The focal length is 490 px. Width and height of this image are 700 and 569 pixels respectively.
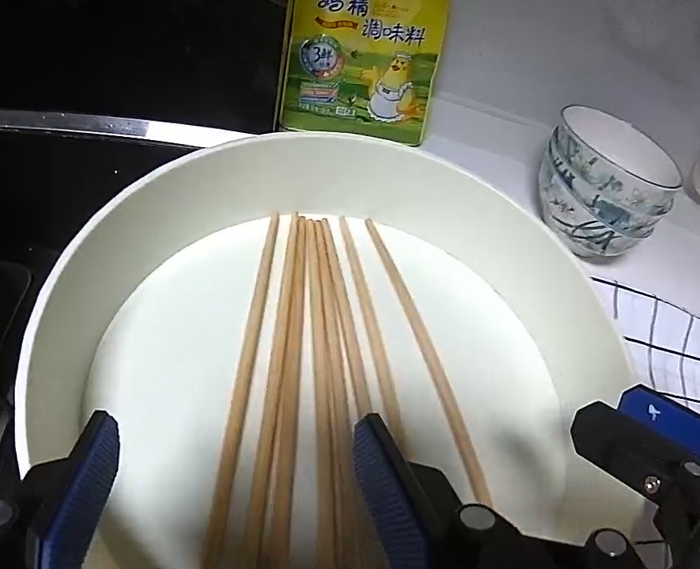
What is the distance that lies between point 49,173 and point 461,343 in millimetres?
314

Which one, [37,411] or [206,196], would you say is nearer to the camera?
[37,411]

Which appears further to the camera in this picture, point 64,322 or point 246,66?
point 246,66

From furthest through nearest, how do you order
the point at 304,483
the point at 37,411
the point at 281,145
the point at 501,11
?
the point at 501,11 > the point at 281,145 > the point at 304,483 > the point at 37,411

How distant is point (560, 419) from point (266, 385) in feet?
0.568

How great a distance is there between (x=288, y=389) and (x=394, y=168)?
0.144m

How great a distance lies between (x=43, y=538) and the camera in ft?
0.191

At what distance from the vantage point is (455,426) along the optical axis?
241mm

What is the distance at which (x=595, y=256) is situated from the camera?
1.242ft

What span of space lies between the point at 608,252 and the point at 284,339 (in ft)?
0.933

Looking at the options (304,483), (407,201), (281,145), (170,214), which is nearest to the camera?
(304,483)

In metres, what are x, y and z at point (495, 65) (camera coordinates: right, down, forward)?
(0.138, -0.191, 0.389)

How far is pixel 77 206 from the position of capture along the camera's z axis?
297mm

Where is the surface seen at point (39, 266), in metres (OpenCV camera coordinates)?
(-0.191, -0.013, 0.257)

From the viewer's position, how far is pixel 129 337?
225mm

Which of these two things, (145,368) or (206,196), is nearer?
(145,368)

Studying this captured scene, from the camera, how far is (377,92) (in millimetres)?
380

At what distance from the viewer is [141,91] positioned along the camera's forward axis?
1.080ft

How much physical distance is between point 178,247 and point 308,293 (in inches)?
3.06

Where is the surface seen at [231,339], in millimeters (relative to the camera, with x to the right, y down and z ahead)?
(-60, 28, 240)

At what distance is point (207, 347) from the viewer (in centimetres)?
23.5

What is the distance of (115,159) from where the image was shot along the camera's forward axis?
333mm

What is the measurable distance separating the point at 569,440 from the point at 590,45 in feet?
1.082
